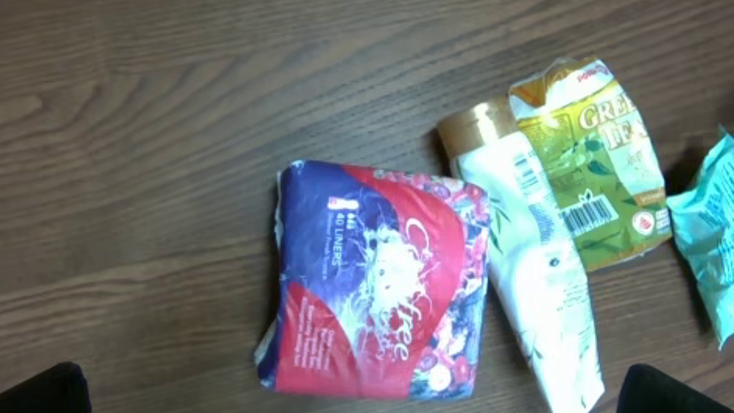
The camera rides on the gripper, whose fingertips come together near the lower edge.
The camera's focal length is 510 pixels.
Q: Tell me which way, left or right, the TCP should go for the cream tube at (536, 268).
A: right
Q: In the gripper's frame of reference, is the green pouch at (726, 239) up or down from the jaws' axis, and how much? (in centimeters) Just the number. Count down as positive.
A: 8.5
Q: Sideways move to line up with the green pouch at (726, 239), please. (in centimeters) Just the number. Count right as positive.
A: 25.0
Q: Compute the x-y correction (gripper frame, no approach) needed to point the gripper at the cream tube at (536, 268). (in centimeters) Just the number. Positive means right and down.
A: (11.9, 9.4)
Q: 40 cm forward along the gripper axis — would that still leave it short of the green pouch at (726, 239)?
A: No.
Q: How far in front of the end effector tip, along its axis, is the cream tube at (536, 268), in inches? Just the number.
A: 7.7
